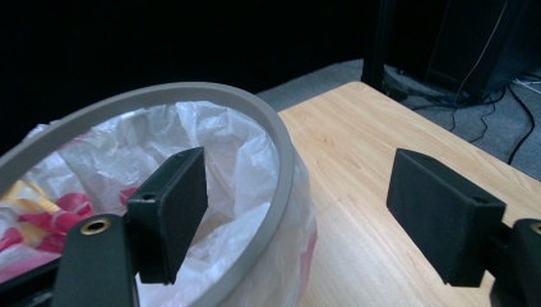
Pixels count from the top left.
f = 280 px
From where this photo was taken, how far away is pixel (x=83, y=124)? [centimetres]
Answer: 22.7 centimetres from the camera.
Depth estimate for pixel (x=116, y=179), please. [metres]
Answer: About 0.236 metres from the camera.
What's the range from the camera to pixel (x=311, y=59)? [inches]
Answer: It's 61.9 inches away.
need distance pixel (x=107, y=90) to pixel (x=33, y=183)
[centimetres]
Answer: They're about 103.0 centimetres apart.
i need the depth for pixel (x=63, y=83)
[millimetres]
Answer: Looks like 992 millimetres.
